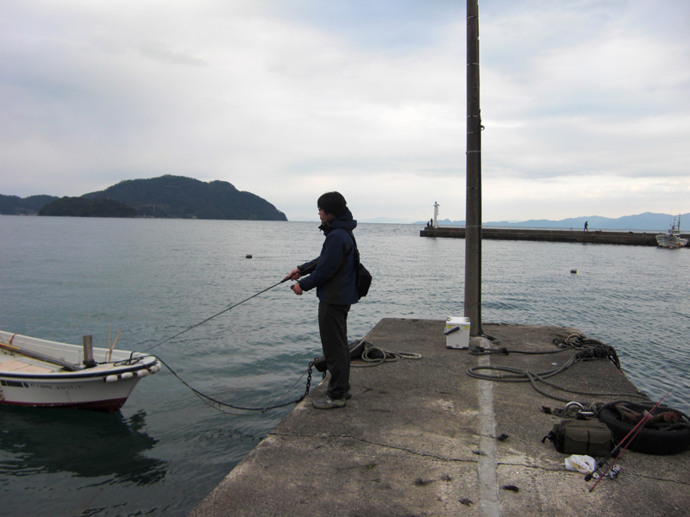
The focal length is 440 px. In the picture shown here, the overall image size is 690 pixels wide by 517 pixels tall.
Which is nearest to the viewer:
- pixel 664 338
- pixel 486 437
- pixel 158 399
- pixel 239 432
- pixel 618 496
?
pixel 618 496

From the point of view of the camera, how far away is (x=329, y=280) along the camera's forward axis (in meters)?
4.48

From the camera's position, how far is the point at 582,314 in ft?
53.3

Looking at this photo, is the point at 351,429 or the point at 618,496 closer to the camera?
the point at 618,496

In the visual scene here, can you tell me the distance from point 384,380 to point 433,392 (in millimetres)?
680

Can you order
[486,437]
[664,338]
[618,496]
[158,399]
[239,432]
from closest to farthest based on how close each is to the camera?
[618,496]
[486,437]
[239,432]
[158,399]
[664,338]

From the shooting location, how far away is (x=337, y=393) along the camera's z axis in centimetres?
470

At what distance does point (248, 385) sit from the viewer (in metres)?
8.59

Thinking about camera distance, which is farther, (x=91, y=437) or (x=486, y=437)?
(x=91, y=437)

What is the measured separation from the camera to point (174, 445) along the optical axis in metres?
6.24

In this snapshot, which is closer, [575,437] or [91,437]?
[575,437]

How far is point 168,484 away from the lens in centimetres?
525

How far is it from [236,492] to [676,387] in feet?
29.1

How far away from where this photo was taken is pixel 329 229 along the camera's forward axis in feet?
14.9

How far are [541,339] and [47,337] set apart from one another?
12.8 metres

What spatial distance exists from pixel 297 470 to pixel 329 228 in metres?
2.25

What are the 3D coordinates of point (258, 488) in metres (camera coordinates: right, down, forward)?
(-0.62, 1.65, 3.17)

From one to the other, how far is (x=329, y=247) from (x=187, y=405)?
196 inches

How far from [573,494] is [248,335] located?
10421 mm

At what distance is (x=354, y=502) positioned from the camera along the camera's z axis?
2982mm

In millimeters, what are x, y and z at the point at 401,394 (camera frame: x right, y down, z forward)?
(638, 1534, 5016)

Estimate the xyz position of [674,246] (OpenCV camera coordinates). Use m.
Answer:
(42.19, -1.49, 56.97)

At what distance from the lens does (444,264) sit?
36.7 m
